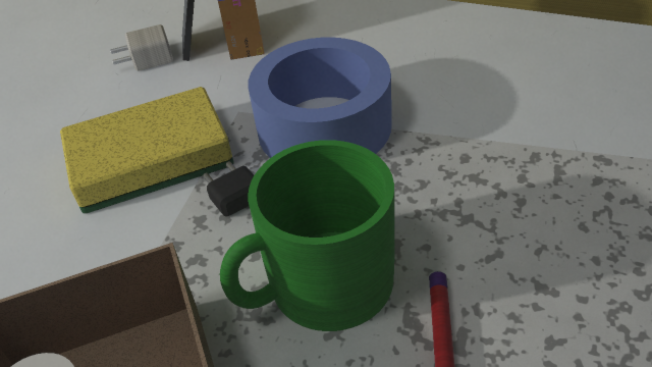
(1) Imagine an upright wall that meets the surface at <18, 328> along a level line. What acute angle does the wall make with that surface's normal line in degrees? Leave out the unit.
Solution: 90
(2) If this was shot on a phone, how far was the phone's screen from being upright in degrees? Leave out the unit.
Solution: 44
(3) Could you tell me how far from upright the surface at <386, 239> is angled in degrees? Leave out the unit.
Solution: 1
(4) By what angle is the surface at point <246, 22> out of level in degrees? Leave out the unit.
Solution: 90
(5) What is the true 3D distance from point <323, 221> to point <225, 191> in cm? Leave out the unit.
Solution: 7
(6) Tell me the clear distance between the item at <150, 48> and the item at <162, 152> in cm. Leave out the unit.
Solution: 9
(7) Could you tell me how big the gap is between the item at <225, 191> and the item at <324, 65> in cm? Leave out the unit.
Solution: 3
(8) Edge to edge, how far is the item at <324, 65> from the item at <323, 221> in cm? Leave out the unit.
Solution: 6
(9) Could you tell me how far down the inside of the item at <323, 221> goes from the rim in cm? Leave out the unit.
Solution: 8
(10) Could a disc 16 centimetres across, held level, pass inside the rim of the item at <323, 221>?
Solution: nope
